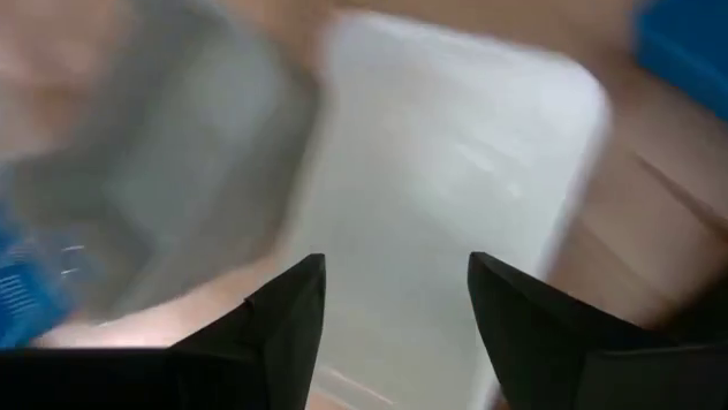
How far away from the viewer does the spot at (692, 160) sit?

That's 23.6cm.

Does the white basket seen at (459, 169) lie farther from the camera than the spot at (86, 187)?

Nope

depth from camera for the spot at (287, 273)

Depth: 8.9cm.

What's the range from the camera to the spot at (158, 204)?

It's roughly 36.8cm from the lens.

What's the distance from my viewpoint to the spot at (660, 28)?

Close to 21.6cm.

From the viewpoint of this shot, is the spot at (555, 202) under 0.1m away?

Nope

